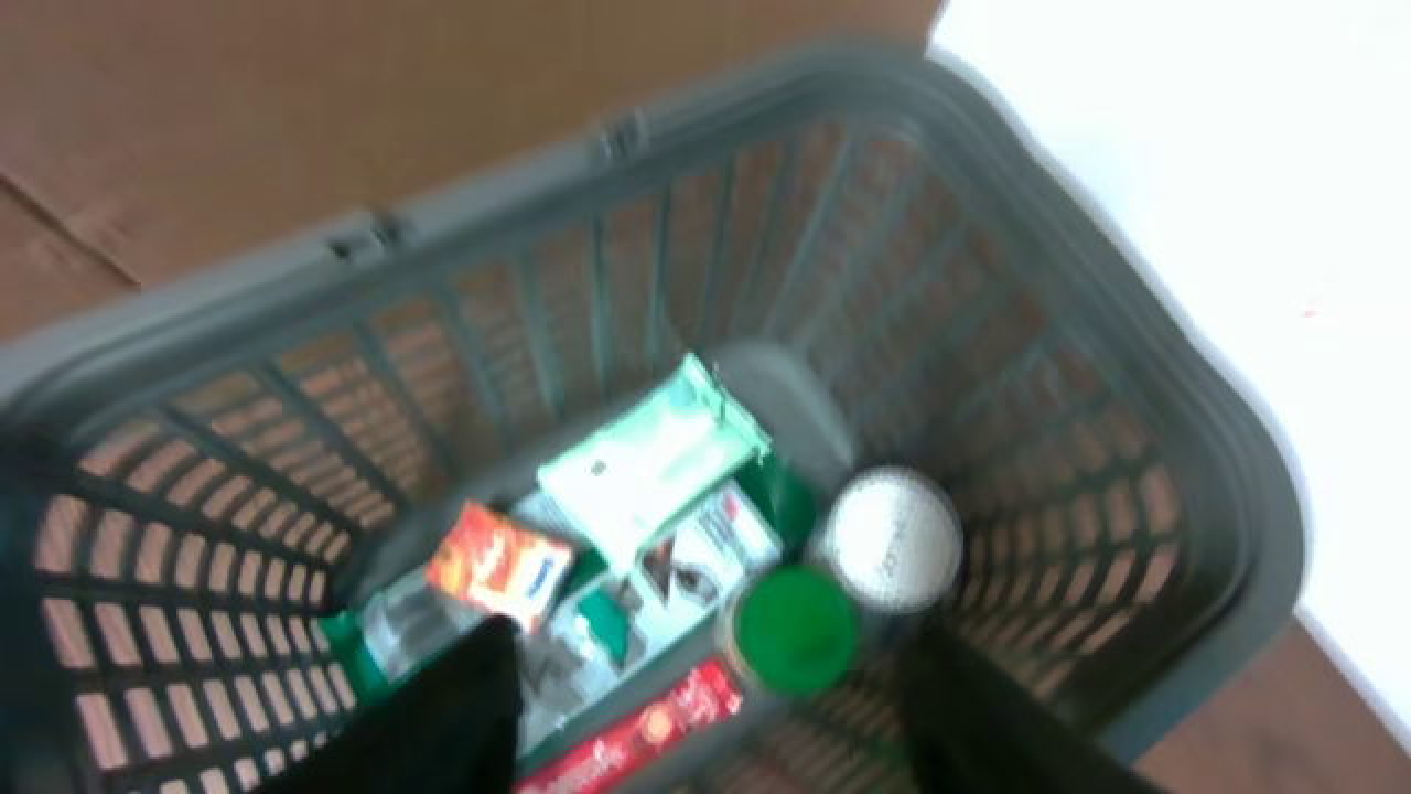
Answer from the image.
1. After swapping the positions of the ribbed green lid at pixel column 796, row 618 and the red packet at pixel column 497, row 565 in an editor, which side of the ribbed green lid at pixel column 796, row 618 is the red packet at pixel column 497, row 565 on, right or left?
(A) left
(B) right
B
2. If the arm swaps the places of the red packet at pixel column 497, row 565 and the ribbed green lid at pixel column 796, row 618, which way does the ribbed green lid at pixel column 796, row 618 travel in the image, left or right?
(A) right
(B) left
B
